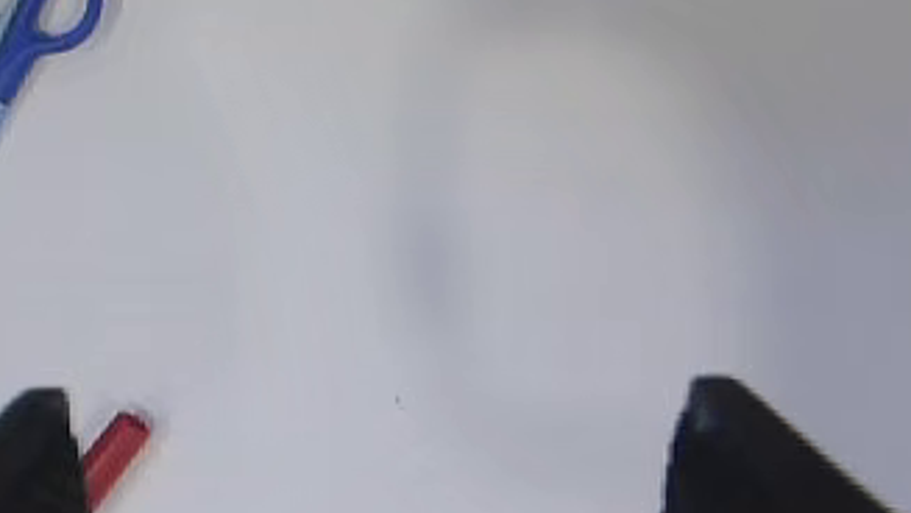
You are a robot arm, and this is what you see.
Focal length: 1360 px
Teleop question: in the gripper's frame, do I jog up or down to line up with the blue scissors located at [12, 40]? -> down
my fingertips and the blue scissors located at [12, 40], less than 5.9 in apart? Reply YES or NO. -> NO
